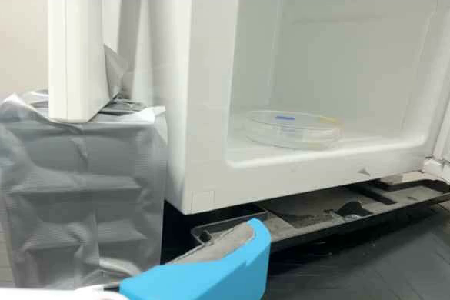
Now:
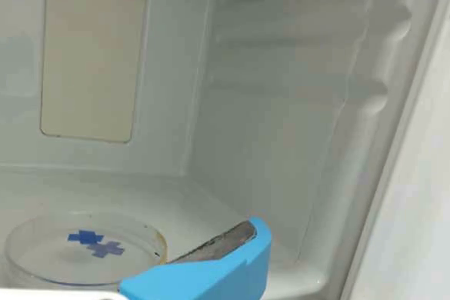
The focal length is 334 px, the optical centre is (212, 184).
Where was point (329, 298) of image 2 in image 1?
[428, 150]
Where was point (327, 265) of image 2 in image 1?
[427, 127]
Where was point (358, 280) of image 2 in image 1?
out of view
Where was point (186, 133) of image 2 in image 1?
[268, 68]
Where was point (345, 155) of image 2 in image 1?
[438, 48]
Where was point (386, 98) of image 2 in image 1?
out of view
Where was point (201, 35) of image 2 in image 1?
out of view
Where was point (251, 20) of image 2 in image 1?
out of view
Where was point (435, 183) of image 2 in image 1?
out of view
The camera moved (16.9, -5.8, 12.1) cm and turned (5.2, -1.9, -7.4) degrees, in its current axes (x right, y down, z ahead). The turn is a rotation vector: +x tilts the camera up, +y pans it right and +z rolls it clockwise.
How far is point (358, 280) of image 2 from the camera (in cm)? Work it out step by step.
Match in image 1: out of view, so can't triangulate
Depth ≈ 21.4 cm
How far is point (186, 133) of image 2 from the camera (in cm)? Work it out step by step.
Match in image 1: (268, 68)
Lens distortion: small
Corrected for the turn = (268, 68) rotated by (-5.2, 1.9, 7.4) degrees = (290, 109)
Shift in x = 290 − 186 = 104 px
Pixels from centre = 290 − 212 = 78 px
Depth = (focal length × move right − pixels from centre × move ahead) / shift = (334 × 16.9 − 78 × 12.1) / 104 = (5644.6 − 943.8) / 104 = 4700.8 / 104 = 45.2 cm
